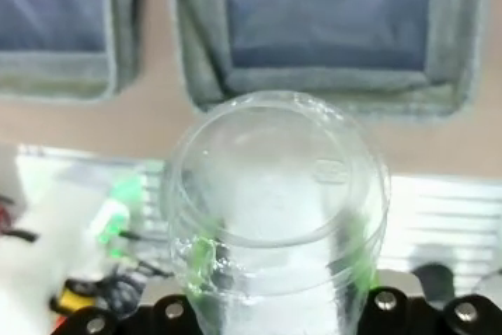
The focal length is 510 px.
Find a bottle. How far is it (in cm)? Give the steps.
Position in the image: (275, 174)
Edges: (171, 237), (374, 271)
Apparent size = sqrt((374 - 171)**2 + (271 - 237)**2) = 206 px
Actual size ~ 4.4 cm
Depth = focal length * actual size / apparent size = 510 * 4.4 / 206 = 10.9 cm
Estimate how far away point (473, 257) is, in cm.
77.9
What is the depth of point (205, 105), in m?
0.517
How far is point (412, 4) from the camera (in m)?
0.500
